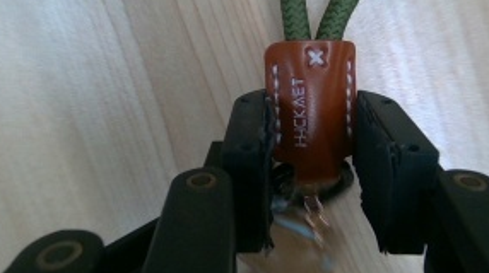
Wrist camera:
Question: How wide does the orange leather tag located at (x=308, y=65) measure?
(A) 1.9 cm (B) 0.9 cm
Answer: (A)

Question: How far does the orange leather tag located at (x=308, y=65) lie from the point of view of this shot?
(A) 2.0 cm (B) 5.4 cm (C) 8.8 cm (D) 3.3 cm
Answer: (C)

Question: In the real world, how long is the orange leather tag located at (x=308, y=65)?
(A) 3.6 cm (B) 5.7 cm
Answer: (A)

